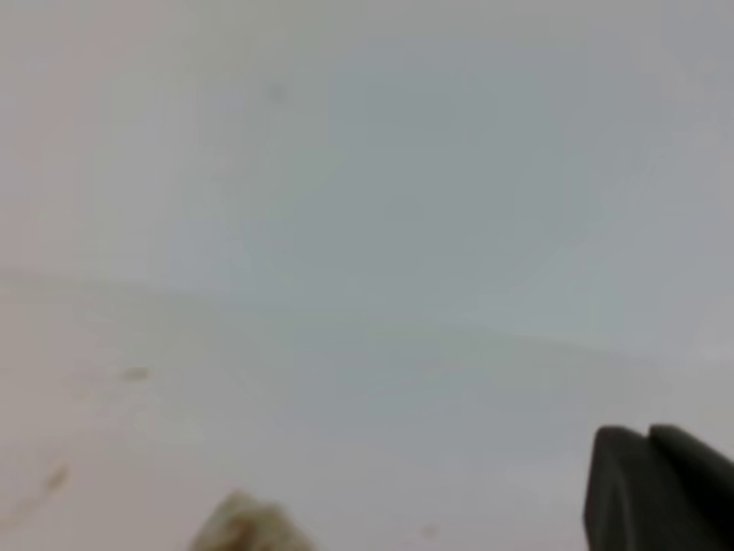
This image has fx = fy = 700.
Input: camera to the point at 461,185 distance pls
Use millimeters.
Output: Roughly 554 mm from the viewpoint.
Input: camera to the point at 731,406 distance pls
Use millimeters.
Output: Roughly 541 mm from the viewpoint.
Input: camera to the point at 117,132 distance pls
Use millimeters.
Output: Roughly 601 mm from the viewpoint.
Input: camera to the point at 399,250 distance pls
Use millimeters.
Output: Roughly 595 mm from the viewpoint.
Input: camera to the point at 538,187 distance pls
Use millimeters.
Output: Roughly 540 mm from the viewpoint.
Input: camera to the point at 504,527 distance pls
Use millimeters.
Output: Roughly 434 mm from the viewpoint.
